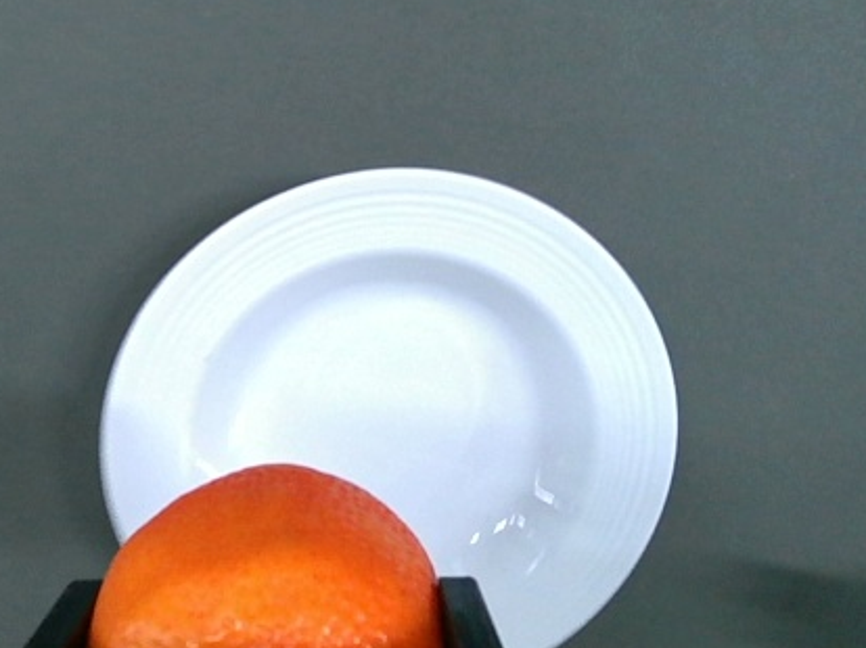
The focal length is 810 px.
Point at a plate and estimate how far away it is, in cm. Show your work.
Pixel: (411, 333)
Edges: (140, 311), (671, 470)
Size in the image = √((671 - 140)² + (470 - 311)²) = 554 px
Actual size ≈ 20.6 cm
Depth = focal length · actual size / size in the image = 810 · 20.6 / 554 = 30.1 cm
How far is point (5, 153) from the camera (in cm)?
30.4
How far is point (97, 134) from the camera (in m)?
0.304
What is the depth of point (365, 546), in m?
0.143
